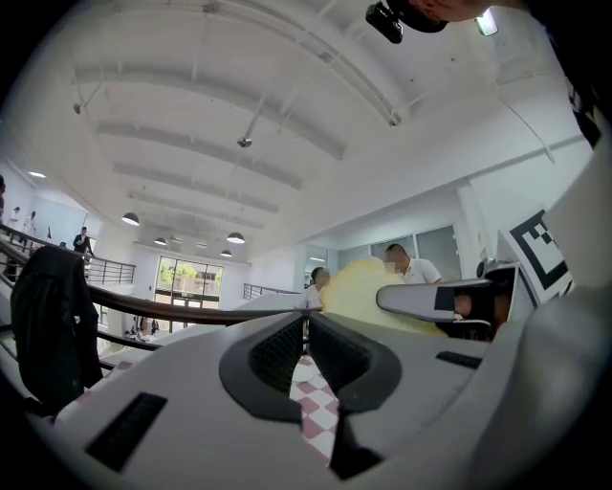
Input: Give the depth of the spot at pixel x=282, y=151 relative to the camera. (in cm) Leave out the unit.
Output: 278.8
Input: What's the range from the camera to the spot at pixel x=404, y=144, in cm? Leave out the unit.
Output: 154.1
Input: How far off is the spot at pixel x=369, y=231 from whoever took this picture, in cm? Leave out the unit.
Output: 397.1
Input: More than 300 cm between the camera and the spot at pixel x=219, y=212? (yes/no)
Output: Yes
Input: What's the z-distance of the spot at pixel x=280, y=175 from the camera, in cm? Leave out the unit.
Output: 348.9
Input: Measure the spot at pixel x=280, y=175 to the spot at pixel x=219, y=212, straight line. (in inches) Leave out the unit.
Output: 122.6
